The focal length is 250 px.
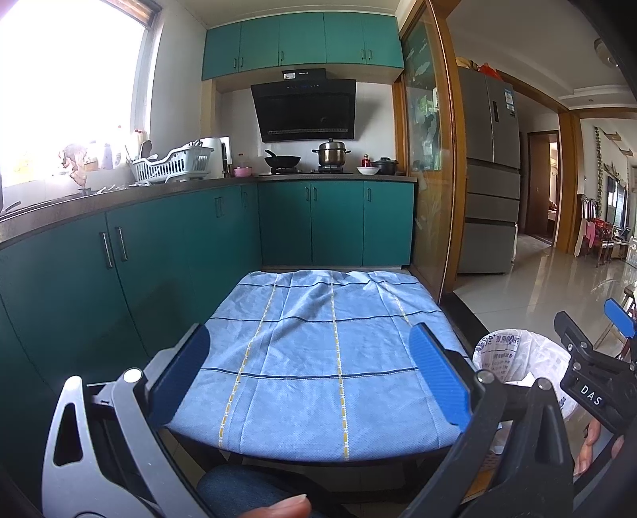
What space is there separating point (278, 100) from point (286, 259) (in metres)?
1.424

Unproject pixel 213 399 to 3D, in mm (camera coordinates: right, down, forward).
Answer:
(-140, 208, 293)

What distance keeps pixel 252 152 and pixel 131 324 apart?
2113mm

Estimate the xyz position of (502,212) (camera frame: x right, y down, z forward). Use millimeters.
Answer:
(1679, -379, 1608)

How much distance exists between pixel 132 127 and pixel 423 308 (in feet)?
5.807

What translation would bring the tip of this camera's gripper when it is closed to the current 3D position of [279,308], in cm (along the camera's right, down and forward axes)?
(-6.9, 8.6, 42.8)

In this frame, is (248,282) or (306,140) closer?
(248,282)

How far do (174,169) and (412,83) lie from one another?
6.406 feet

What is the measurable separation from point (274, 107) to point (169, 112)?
0.950 metres

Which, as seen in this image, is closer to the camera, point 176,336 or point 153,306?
point 153,306

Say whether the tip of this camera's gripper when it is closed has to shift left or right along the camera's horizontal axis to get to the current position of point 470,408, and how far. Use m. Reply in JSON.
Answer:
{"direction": "right", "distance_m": 0.052}

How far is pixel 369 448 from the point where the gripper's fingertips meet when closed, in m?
0.225

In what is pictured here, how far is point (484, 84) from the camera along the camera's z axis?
4.175ft

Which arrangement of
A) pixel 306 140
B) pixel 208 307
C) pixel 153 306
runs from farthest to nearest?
1. pixel 306 140
2. pixel 208 307
3. pixel 153 306

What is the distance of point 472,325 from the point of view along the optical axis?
1.161 m

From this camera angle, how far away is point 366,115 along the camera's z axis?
2120 millimetres

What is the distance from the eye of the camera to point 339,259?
6.672 feet

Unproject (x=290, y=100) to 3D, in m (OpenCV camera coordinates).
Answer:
(-0.159, -1.379, 1.845)

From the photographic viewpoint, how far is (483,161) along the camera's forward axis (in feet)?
4.978

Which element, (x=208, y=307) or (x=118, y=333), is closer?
(x=118, y=333)

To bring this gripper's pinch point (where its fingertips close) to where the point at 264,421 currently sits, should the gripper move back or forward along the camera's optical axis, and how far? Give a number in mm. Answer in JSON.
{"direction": "forward", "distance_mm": 132}

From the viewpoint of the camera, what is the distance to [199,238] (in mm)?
1015

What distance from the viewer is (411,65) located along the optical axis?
1463 mm

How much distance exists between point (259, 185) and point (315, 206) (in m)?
0.482

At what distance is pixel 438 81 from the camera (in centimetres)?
112.3

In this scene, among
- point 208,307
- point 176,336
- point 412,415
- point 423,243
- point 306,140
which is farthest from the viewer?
point 306,140

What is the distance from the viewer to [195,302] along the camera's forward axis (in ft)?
3.182
